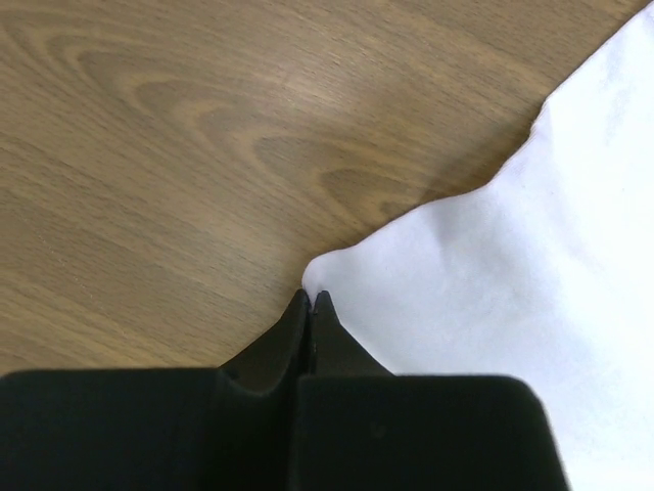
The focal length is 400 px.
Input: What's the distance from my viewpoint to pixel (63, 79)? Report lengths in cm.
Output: Looks like 13.8cm.
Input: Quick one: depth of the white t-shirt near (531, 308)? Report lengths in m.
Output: Depth: 0.143m.
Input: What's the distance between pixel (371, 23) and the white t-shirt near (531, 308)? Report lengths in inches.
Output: It's about 4.4in.
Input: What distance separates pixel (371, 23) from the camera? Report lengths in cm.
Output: Somewhere near 12.8cm.
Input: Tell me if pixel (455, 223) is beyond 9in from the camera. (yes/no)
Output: No.
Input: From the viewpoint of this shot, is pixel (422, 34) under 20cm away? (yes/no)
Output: Yes.
